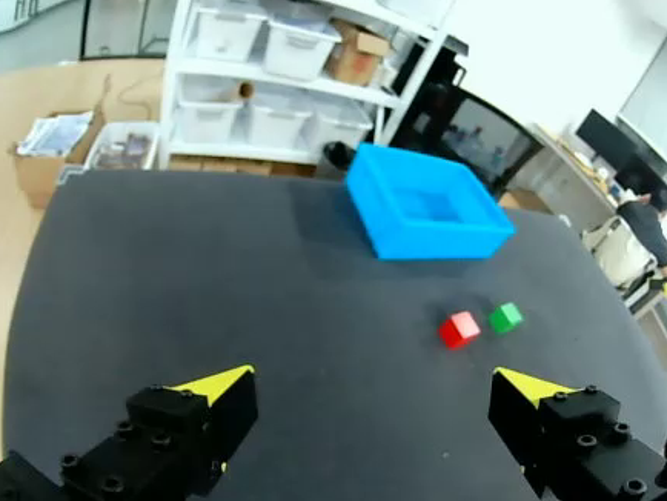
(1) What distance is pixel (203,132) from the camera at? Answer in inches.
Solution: approx. 53.0 inches
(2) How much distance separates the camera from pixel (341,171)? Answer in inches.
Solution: approx. 56.5 inches
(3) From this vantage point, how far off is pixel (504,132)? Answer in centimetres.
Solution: approx. 107.5 centimetres
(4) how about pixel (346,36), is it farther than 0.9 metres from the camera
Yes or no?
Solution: yes
